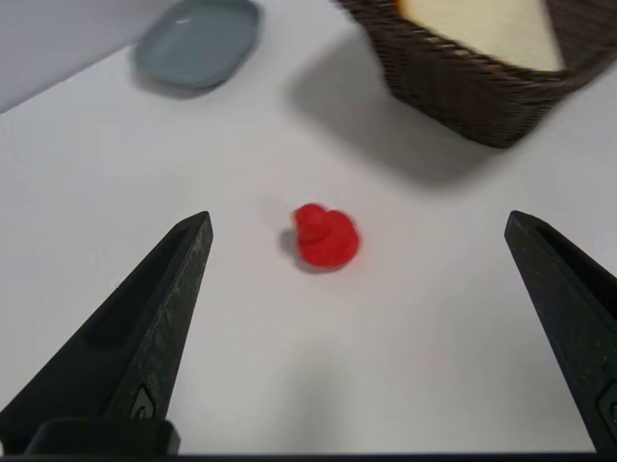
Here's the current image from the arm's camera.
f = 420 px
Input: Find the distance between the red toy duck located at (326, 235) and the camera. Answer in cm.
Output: About 29.9cm
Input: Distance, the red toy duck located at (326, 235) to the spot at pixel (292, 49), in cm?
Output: About 24.9cm
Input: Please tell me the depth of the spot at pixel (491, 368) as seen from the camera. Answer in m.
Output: About 0.263m
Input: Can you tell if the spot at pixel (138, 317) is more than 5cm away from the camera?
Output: Yes
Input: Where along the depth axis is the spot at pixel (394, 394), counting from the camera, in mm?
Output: About 267mm
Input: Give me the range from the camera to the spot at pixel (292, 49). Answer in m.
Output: About 0.445m
